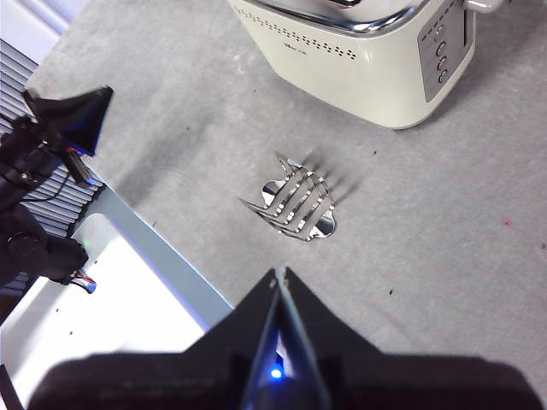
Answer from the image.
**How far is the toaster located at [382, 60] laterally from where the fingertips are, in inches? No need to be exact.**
Right: 3 inches

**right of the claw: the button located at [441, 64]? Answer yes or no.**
Yes

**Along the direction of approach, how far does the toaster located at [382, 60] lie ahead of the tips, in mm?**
251 millimeters

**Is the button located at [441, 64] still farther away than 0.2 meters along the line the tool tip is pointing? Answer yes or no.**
Yes

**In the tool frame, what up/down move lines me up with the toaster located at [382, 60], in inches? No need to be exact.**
Up: 3 inches

